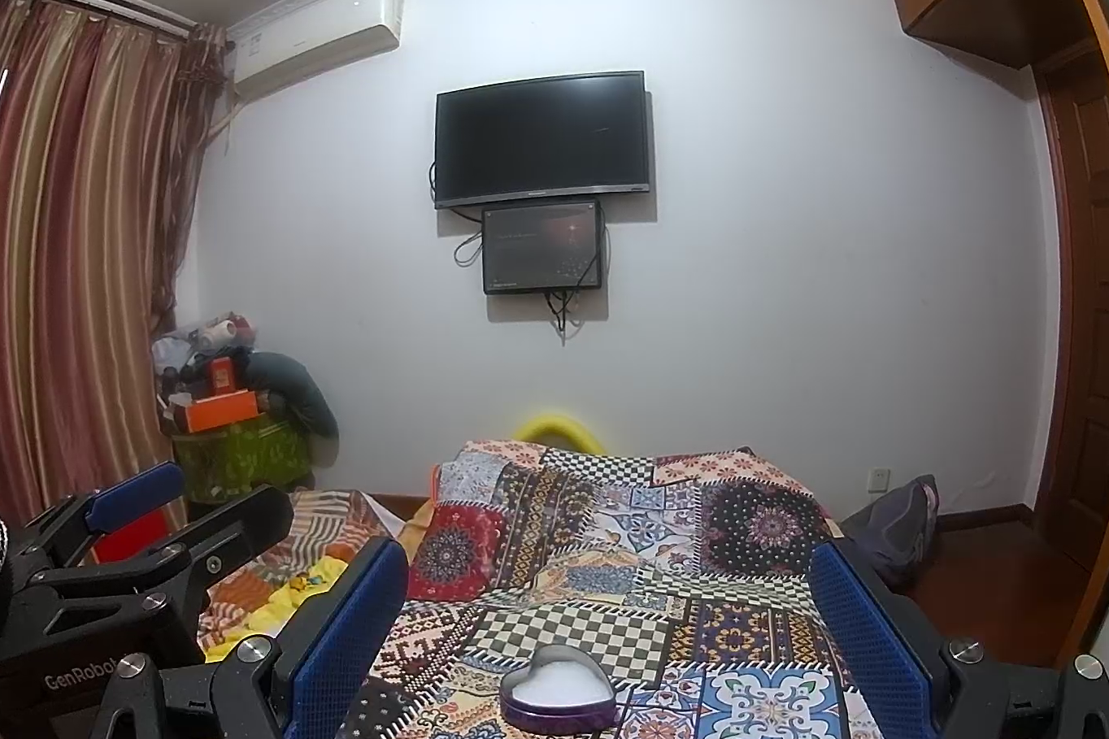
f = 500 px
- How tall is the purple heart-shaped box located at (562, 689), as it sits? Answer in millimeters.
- about 38 millimeters
